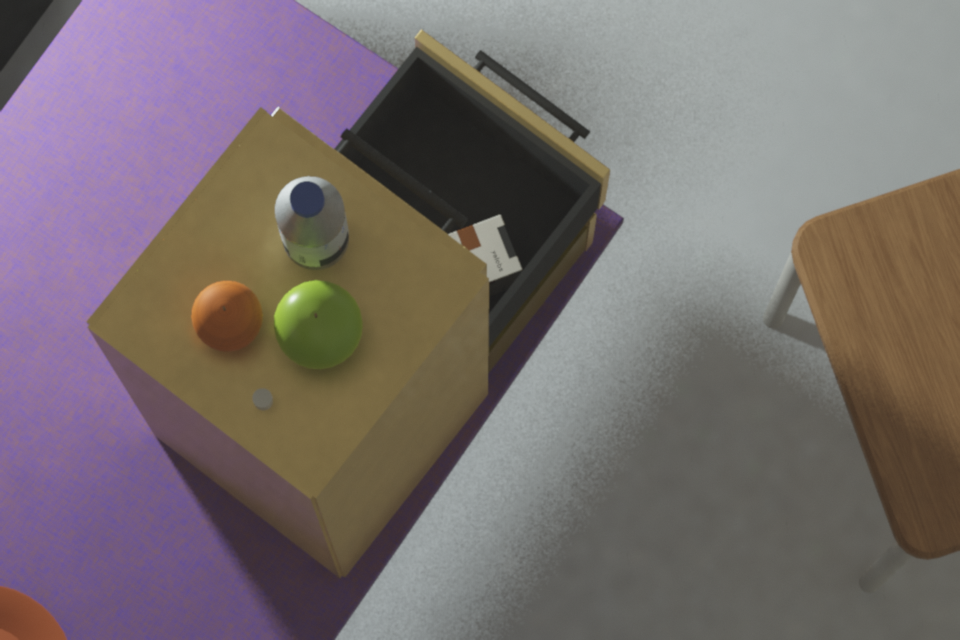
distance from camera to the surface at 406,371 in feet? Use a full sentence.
The camera sees the surface at 406,371 at a depth of 9.5 ft.

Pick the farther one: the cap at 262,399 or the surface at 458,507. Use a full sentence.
Out of the cap at 262,399 and the surface at 458,507, the one further from the camera is the surface at 458,507.

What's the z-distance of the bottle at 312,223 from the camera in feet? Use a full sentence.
The camera's distance to the bottle at 312,223 comes out to 9.1 ft.

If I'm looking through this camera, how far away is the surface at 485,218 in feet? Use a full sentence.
From the lens, the surface at 485,218 is about 11.1 ft away.

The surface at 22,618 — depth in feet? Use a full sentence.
In this image, the depth of the surface at 22,618 is roughly 11.3 ft.

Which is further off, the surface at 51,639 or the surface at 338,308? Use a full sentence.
Of the surface at 51,639 and the surface at 338,308, the camera is farther from the surface at 51,639.

